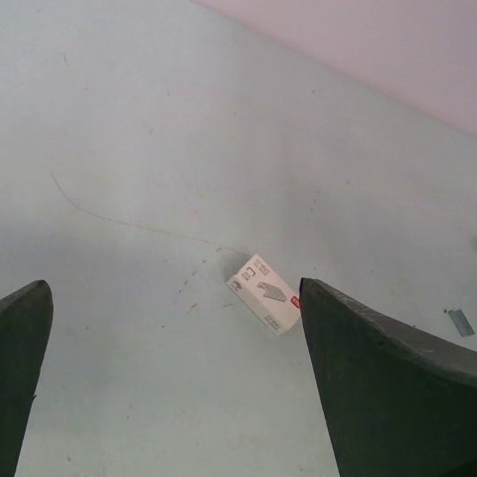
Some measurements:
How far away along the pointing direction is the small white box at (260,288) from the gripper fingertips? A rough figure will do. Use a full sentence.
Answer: In the pointing direction, the distance still to close between the jaws and the small white box at (260,288) is 9 centimeters.
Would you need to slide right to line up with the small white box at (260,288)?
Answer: yes
